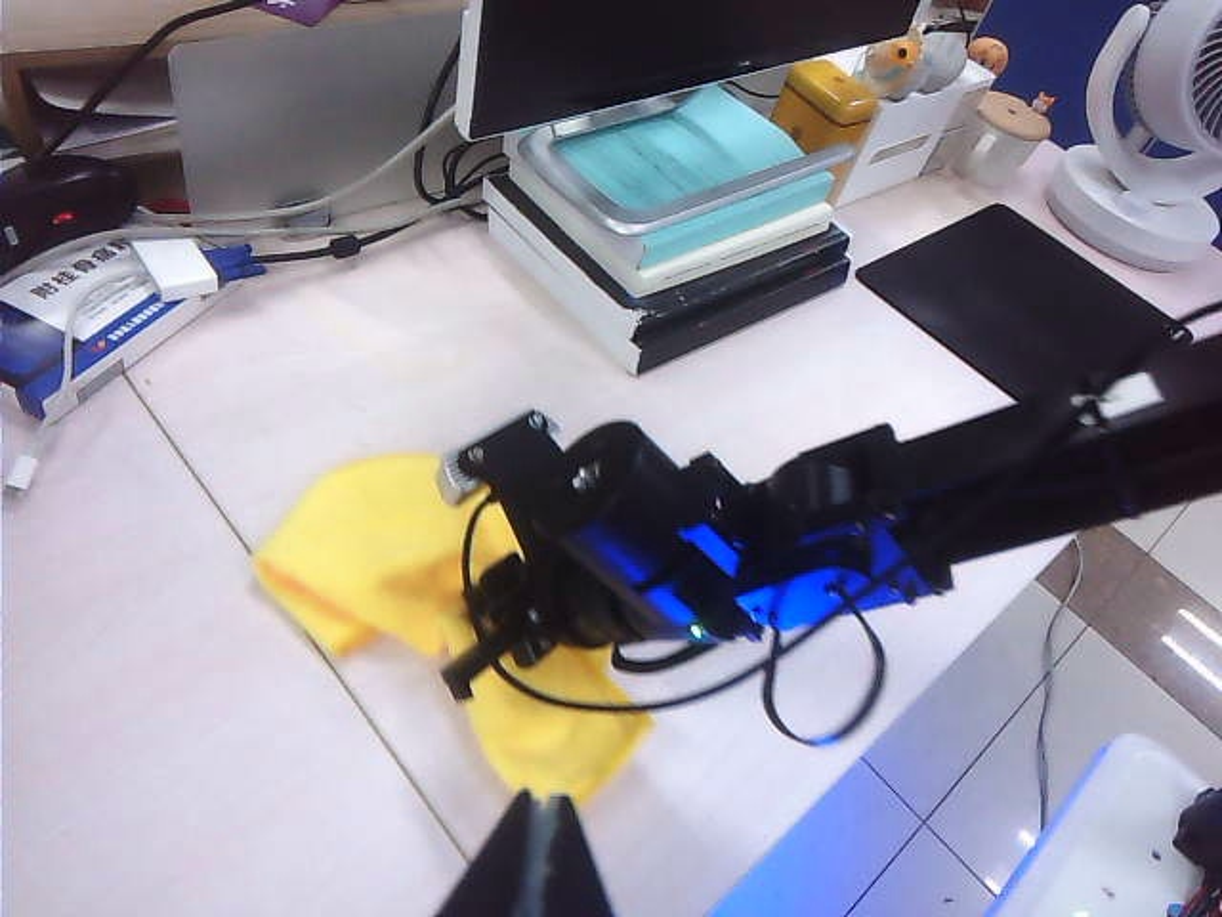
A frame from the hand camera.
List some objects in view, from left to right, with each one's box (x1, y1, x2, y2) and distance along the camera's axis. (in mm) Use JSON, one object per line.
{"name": "black computer mouse", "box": [0, 155, 137, 271], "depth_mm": 594}
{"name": "white power adapter", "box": [132, 239, 220, 302], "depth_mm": 617}
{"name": "silver laptop", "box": [170, 10, 460, 216], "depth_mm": 653}
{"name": "computer monitor", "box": [456, 0, 916, 139], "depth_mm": 538}
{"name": "yellow box", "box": [771, 59, 878, 153], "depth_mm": 854}
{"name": "animal figurine", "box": [855, 29, 922, 101], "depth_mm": 884}
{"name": "black mouse pad", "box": [857, 204, 1176, 399], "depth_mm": 925}
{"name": "white mug", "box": [953, 113, 1039, 187], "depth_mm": 1064}
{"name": "animal figurine", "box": [968, 36, 1010, 76], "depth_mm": 1052}
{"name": "white desk fan", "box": [1046, 0, 1222, 271], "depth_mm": 1052}

